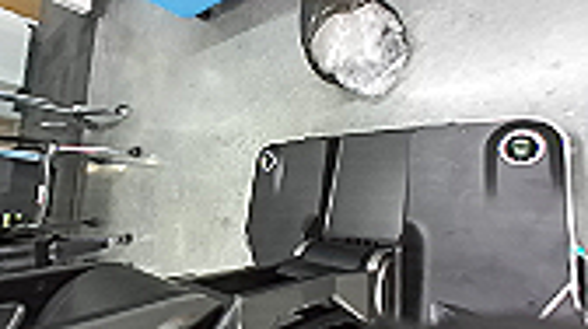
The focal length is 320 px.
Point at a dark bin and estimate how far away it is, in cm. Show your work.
Location: (309, 43)
Edge pixels: (306, 49), (411, 49)
Apparent span = 411 − 306 = 105 px
Actual span ≈ 30.1 cm
Depth = focal length × actual span ÷ apparent span = 320 × 30.1 ÷ 105 = 91.7 cm
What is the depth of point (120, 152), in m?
1.861
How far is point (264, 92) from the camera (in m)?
1.262
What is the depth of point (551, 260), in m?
0.440
